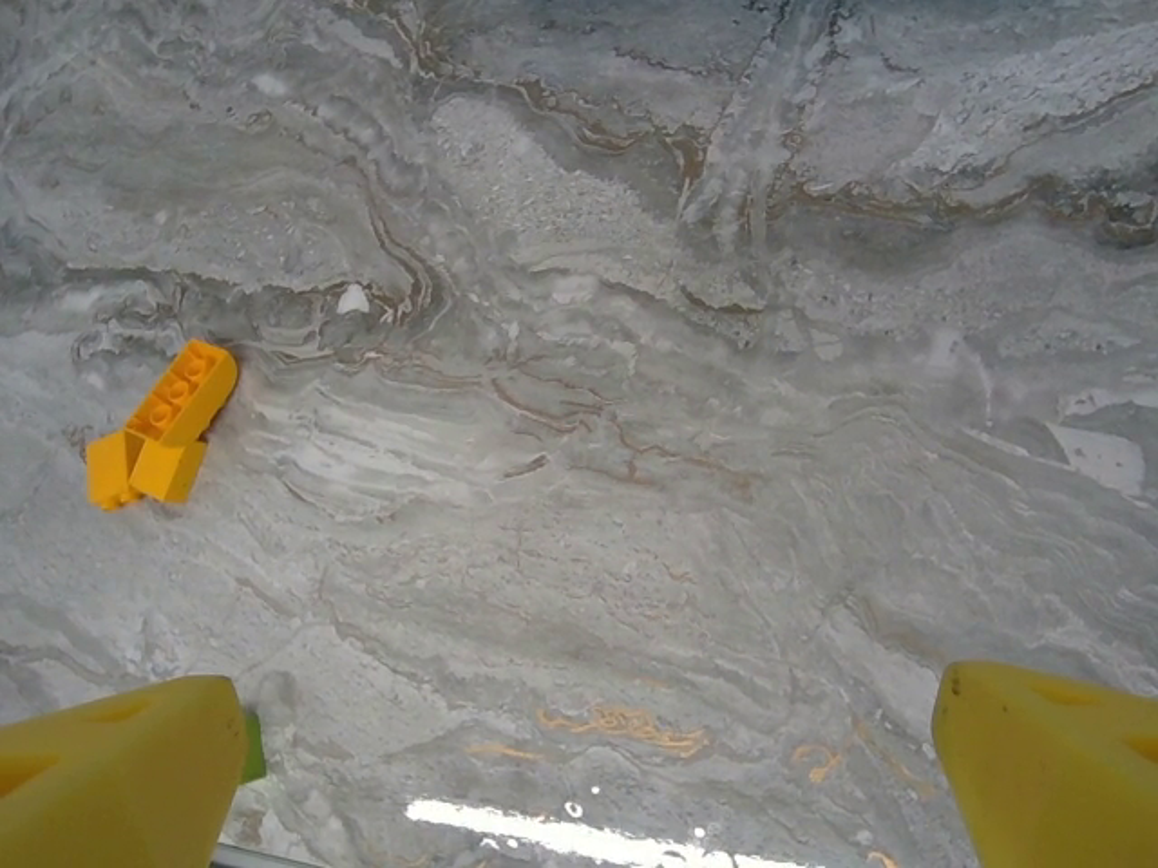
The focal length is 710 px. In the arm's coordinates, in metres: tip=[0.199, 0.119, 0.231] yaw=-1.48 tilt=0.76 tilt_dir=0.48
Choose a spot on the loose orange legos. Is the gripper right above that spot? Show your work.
Loose orange legos: at (163, 425)
Where the gripper would land: (770, 640)
Gap right in the image ≈ -0.316 m
Gap up in the image ≈ 0.119 m
Image right, in the arm's axes = (cos(yaw), sin(yaw)) = (cos(-1.48), sin(-1.48)) = (0.091, -0.996)
Image up, in the arm's axes = (-sin(yaw), cos(yaw)) = (0.996, 0.091)
Move = gap right * image right + gap up * image up = -0.316 * (0.091, -0.996) + 0.119 * (0.996, 0.091) = (0.090, 0.326) m
Target = tip + move = (0.199, 0.119) + (0.090, 0.326) = (0.289, 0.445) m
Distance to move = sqrt(0.090^2 + 0.326^2) = 0.338 m
Lined up (within 0.02 m)? 0.338 >= 0.02, so no
